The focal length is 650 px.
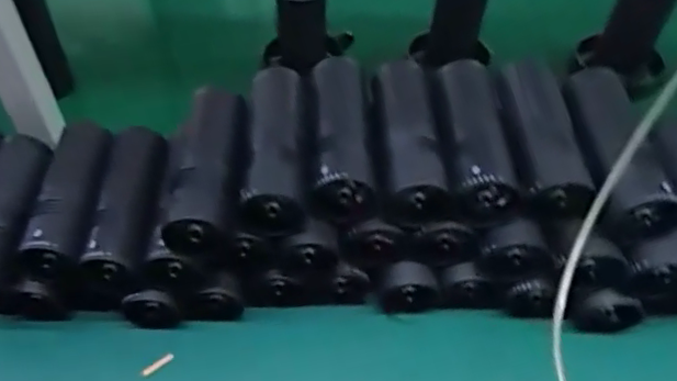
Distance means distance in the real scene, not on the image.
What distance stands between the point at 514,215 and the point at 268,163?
209mm

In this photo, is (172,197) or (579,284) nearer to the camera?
(172,197)

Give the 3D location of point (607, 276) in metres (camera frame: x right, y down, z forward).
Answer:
(0.227, 0.073, 0.572)

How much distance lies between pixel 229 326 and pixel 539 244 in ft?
0.94

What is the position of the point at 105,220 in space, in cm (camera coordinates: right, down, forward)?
(-20.6, 2.6, 55.5)

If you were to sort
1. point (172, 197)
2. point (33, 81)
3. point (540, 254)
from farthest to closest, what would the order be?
1. point (33, 81)
2. point (540, 254)
3. point (172, 197)

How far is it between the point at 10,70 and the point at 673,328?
2.225ft

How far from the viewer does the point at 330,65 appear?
62.1cm

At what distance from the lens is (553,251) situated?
56.4cm

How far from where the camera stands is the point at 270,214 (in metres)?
0.53

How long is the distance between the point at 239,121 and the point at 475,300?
272 millimetres

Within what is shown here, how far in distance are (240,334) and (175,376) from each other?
0.07 m

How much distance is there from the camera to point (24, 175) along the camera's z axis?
0.59 metres

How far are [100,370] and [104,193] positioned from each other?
0.531 feet

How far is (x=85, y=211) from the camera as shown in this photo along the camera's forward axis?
0.56 m

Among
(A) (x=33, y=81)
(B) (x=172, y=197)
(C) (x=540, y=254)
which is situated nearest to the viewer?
(B) (x=172, y=197)

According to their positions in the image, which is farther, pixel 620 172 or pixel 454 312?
pixel 454 312

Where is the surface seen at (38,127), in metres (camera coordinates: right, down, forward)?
(-0.323, -0.068, 0.673)

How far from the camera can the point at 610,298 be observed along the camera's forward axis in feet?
1.89

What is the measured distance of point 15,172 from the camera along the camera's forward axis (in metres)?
0.59

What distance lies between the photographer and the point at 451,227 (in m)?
0.56

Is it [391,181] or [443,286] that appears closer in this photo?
[391,181]

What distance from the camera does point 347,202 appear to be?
21.67 inches
